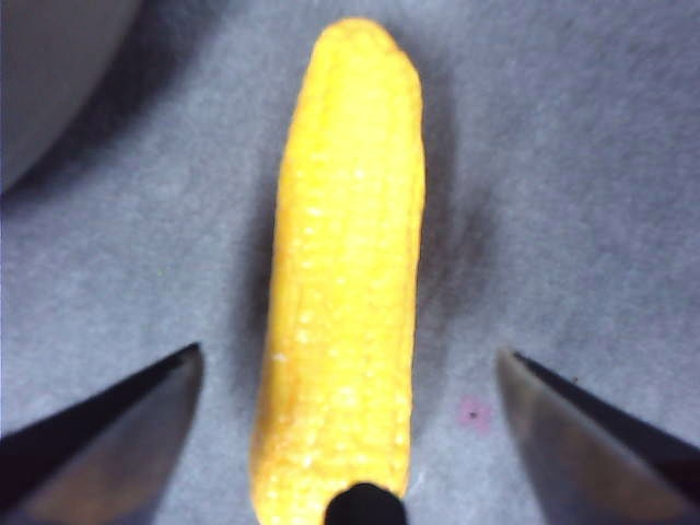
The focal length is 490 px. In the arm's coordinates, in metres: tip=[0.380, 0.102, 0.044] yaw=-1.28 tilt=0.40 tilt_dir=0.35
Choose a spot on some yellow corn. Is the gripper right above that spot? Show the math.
Yellow corn: pixel (334, 404)
Where the gripper would land: (362, 379)
Gap right in the picture ~ -0.006 m
Gap up in the picture ~ -0.003 m
Picture right, in the arm's axes = (cos(yaw), sin(yaw)) = (cos(-1.28), sin(-1.28)) = (0.287, -0.958)
Picture up, in the arm's axes = (-sin(yaw), cos(yaw)) = (0.958, 0.287)
Move = gap right * picture right + gap up * picture up = -0.006 * (0.287, -0.958) + (-0.003) * (0.958, 0.287) = (-0.005, 0.005) m
New position = tip + move = (0.380, 0.102) + (-0.005, 0.005) = (0.375, 0.107) m
Distance to move = sqrt((-0.005)**2 + 0.005**2) = 0.007 m
Lined up (within 0.02 m)? 0.007 < 0.02, so yes
